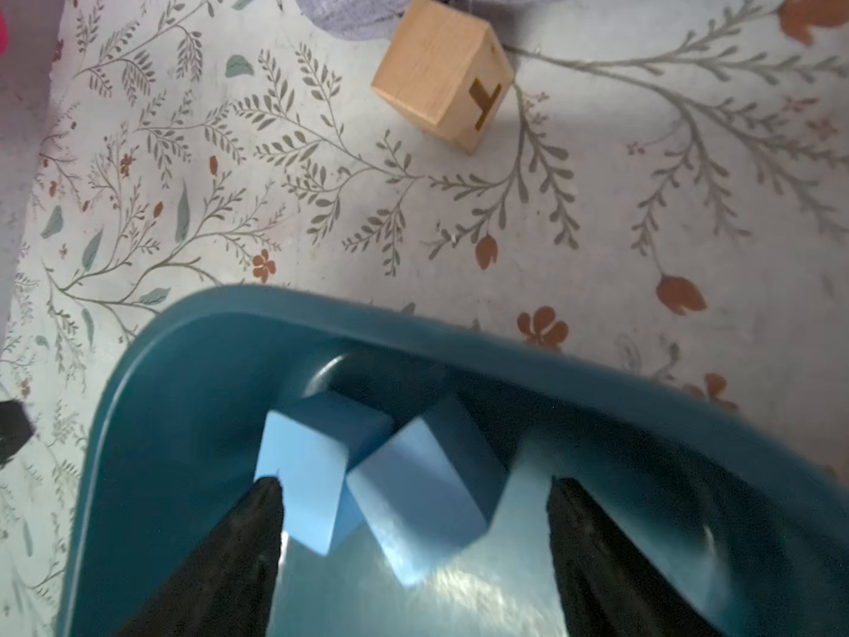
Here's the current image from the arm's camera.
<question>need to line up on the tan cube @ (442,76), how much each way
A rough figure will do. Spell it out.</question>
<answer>right six millimetres and up eighty-three millimetres</answer>
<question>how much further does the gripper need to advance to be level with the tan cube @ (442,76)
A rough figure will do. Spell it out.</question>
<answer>sixty-eight millimetres</answer>
